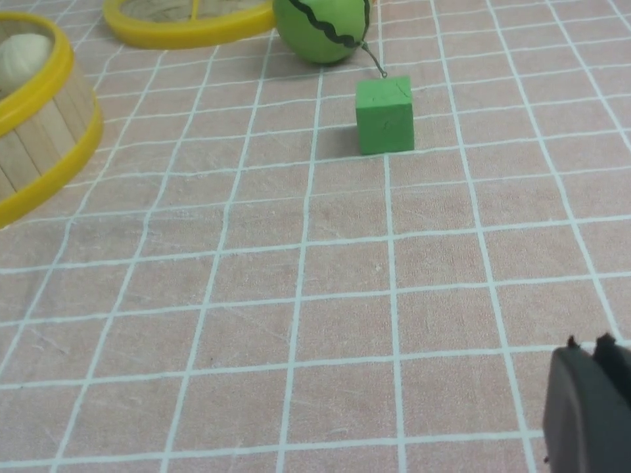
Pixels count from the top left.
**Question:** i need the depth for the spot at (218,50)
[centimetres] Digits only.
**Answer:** 56.0

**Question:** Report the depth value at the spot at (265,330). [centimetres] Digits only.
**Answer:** 30.2

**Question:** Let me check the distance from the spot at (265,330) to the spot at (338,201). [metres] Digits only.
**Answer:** 0.104

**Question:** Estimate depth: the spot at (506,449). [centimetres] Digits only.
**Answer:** 23.3

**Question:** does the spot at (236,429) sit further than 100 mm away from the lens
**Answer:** yes

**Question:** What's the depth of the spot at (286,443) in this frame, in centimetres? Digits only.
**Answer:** 25.3

